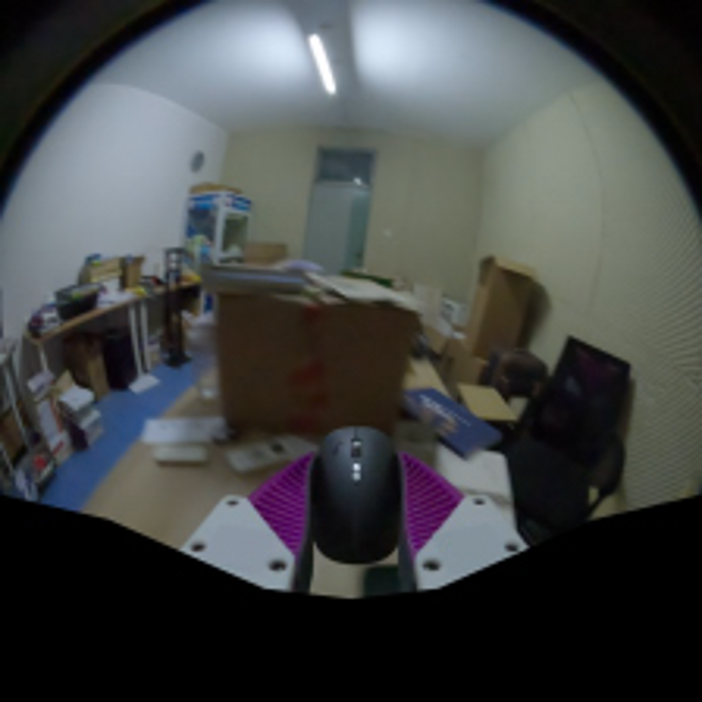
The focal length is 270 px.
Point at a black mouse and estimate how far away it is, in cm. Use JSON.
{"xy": [355, 487], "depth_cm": 12.1}
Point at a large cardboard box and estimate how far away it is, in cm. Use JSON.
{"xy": [296, 365], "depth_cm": 53.7}
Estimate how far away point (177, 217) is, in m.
2.647
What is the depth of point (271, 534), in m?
0.077
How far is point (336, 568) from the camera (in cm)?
29.6
